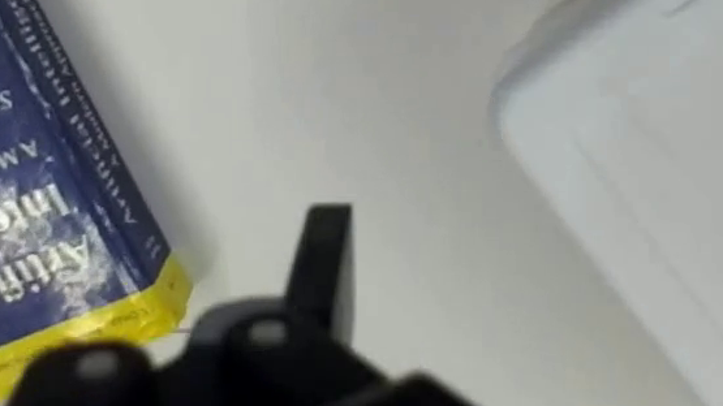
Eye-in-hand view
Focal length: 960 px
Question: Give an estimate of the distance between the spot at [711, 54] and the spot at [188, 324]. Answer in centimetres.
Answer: 29.9 cm

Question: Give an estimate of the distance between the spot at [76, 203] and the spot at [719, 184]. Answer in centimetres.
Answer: 27.2 cm

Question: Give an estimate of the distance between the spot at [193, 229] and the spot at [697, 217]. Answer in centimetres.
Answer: 25.1 cm

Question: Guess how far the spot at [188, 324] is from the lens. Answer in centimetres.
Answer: 50.1 cm

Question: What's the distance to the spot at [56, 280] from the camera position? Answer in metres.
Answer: 0.446 m

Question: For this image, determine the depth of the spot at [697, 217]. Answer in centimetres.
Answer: 34.1 cm

